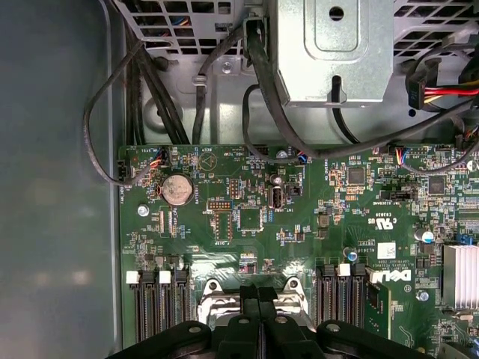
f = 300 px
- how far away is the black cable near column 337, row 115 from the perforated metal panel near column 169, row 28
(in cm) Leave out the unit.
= 12.2
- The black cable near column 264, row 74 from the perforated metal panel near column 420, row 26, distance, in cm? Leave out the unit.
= 10.9
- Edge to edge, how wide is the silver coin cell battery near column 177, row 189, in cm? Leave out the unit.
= 2.0
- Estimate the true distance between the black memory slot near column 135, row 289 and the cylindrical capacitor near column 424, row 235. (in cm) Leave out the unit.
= 19.6
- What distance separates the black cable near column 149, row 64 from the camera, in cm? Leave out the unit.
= 20.1
